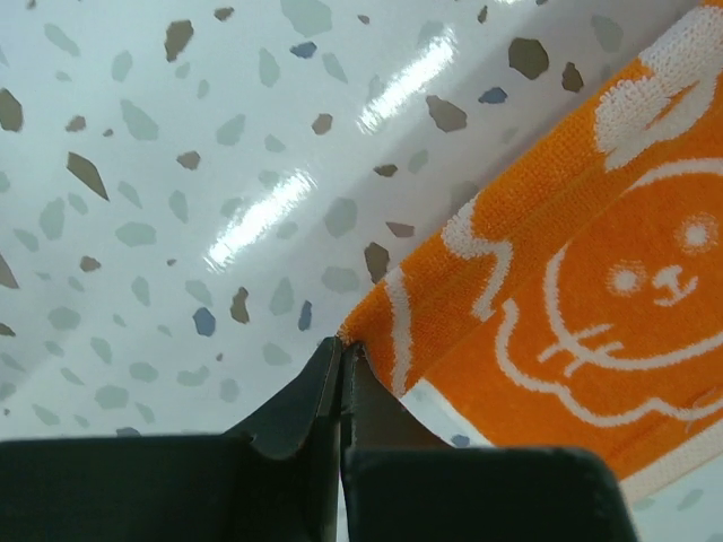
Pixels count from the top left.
(1) What's the distance between the spot at pixel <659, 278> and the spot at pixel <604, 293>? Use cm. Return JSON.
Solution: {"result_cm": 2.4}
(2) How much distance separates the camera from the spot at pixel <678, 508>? Use cm. Return JSON.
Solution: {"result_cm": 23.8}
(3) Please report the distance between the lens and the spot at pixel <656, 341>. Use cm. Return JSON.
Solution: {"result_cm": 20.6}
(4) From the spot at pixel <199, 111>, how far is the spot at pixel <678, 508>? Use cm. Return JSON.
Solution: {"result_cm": 32.2}
(5) I'd like the distance from the camera to the spot at pixel <199, 111>. Use cm. Return JSON.
Solution: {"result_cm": 20.1}
